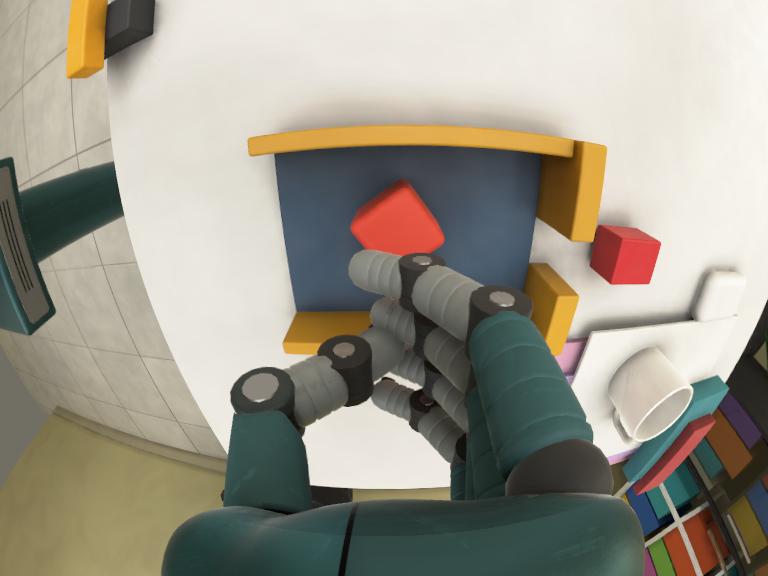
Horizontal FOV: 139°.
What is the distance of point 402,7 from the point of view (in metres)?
0.159

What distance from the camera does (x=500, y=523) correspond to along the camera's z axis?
0.093 ft

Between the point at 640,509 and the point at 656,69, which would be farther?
the point at 640,509

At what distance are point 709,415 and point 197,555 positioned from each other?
2.121 ft

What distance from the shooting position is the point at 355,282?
0.117 meters

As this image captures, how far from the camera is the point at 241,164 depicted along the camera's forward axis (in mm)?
214

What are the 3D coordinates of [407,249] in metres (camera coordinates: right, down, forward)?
(0.014, -0.024, 0.194)

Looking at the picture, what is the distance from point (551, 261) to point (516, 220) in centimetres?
5.6

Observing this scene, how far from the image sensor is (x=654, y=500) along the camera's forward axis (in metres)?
0.946

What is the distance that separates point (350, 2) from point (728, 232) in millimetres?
473

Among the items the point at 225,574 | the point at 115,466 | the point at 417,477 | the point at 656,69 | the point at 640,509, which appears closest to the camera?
the point at 225,574

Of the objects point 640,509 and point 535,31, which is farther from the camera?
point 640,509

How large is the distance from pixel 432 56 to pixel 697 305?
405 mm

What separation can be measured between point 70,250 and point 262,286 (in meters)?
1.728

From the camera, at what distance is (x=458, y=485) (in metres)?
0.100

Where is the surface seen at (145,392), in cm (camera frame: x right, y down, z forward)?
(-148.6, 65.1, 150.3)

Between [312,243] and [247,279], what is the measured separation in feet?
0.241

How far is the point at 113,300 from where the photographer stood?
118.9cm

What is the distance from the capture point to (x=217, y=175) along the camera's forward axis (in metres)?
0.218

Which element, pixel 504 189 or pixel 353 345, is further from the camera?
pixel 504 189

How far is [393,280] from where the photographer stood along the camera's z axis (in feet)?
0.349

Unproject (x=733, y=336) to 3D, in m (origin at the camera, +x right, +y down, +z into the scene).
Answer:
(0.598, 0.083, 0.295)

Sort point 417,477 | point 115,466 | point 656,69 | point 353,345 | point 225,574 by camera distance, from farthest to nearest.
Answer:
1. point 115,466
2. point 417,477
3. point 656,69
4. point 353,345
5. point 225,574
